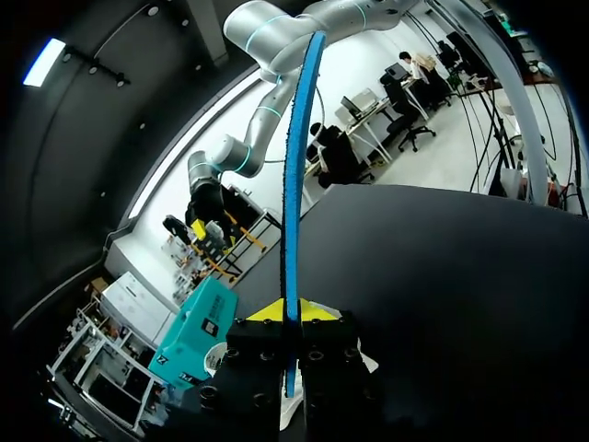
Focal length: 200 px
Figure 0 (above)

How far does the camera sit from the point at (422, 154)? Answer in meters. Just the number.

1.973

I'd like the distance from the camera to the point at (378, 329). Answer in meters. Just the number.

0.227

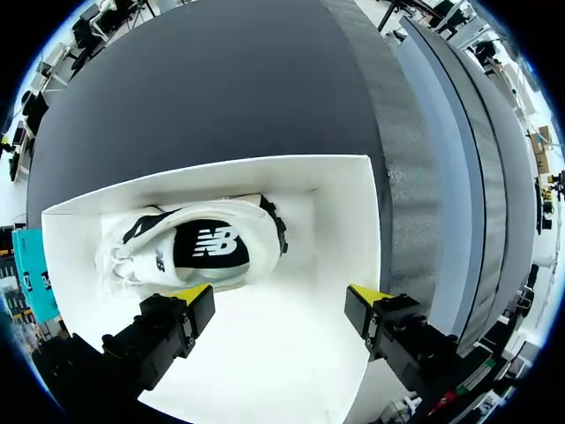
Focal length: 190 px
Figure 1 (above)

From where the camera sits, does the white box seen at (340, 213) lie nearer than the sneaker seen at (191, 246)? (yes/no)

Yes

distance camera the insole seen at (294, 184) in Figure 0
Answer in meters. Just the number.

0.079

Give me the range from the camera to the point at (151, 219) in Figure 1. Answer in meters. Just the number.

0.163

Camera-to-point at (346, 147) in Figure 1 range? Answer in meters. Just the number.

0.233

